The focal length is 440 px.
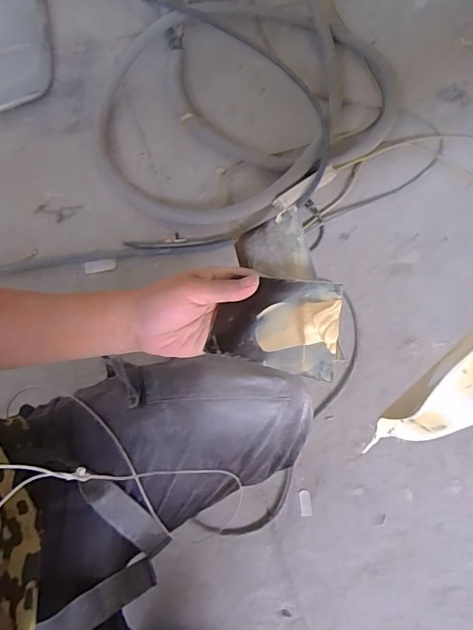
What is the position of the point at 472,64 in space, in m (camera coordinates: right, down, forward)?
(0.630, -0.674, 1.101)

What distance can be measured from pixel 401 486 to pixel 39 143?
1101mm

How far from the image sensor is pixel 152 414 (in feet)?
1.806

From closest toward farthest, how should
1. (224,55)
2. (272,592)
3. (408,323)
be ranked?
(272,592) → (408,323) → (224,55)

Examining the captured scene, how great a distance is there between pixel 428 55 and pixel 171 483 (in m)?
1.231

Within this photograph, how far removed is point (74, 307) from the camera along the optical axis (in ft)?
1.369

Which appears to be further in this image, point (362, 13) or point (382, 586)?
point (362, 13)

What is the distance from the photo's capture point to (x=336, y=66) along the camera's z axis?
1082mm

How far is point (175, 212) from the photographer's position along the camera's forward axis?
0.952 m

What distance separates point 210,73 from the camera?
3.561 feet

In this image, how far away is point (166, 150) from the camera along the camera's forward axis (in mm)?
1022

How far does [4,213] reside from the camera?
3.200ft

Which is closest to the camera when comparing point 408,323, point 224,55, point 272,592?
point 272,592

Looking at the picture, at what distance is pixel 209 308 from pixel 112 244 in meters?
0.613

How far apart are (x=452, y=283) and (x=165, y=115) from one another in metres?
0.758

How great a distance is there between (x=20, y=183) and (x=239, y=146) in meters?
0.528

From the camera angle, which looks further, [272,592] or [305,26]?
[305,26]

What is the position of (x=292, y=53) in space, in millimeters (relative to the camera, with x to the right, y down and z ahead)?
(149, -696, 1088)

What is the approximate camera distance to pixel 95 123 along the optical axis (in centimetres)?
107.5

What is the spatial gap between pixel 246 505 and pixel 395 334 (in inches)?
16.66

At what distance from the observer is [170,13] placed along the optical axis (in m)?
1.065

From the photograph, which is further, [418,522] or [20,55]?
[20,55]

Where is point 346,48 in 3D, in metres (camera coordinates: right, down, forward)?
(0.299, -0.729, 1.117)
